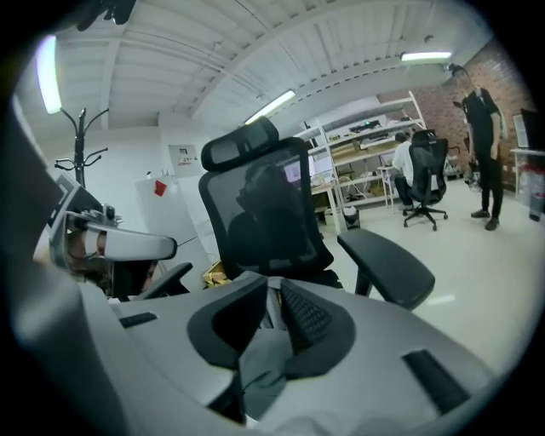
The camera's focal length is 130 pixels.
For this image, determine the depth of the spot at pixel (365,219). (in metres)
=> 1.766 m.
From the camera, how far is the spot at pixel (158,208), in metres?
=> 1.126 m.
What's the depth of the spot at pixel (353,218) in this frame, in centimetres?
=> 155.3 cm.
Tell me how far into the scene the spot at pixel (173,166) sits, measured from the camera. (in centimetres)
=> 155.9 cm.
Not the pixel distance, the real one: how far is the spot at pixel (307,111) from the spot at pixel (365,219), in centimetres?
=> 270.7 cm.
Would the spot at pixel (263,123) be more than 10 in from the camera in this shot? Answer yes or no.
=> Yes.
